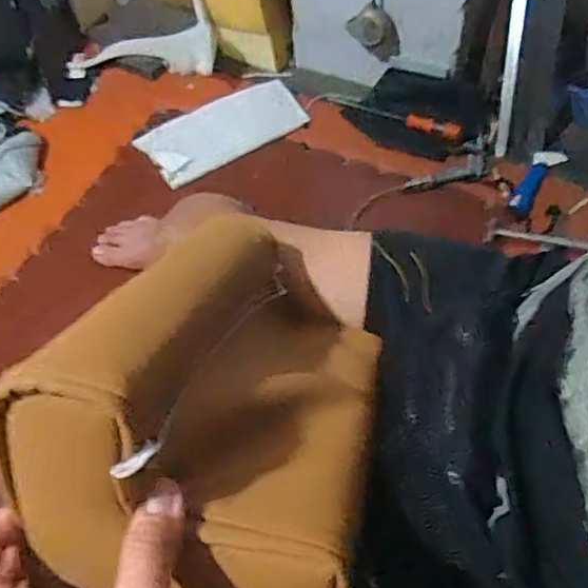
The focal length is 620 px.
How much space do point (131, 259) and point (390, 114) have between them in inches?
21.26

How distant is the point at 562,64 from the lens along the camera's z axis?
3.783 feet

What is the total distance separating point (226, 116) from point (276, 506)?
0.970 meters

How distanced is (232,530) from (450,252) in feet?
1.063

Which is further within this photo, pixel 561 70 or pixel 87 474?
pixel 561 70

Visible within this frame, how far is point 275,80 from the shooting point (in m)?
1.234

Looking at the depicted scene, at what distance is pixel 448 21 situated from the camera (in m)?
1.109

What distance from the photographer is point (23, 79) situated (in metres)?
1.206

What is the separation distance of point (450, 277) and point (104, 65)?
39.17 inches

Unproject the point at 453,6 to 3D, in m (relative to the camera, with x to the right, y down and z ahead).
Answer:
(0.276, -0.487, 1.092)

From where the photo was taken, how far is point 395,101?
46.32 inches

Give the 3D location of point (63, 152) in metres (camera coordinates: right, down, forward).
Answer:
(-0.397, -0.241, 1.167)

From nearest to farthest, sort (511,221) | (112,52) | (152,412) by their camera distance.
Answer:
(152,412)
(511,221)
(112,52)

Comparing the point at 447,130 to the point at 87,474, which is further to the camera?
the point at 447,130

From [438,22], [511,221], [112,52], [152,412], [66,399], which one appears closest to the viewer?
[66,399]

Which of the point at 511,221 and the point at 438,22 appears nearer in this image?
the point at 511,221

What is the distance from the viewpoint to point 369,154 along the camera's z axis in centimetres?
111.0

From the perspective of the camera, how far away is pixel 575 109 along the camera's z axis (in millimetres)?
1127

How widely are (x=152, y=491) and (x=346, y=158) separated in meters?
0.915

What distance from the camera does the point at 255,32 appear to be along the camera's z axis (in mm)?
1213

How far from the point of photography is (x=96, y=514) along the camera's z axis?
28.9cm

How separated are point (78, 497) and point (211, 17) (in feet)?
3.573

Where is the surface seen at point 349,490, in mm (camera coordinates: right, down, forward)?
(31, 112, 340)
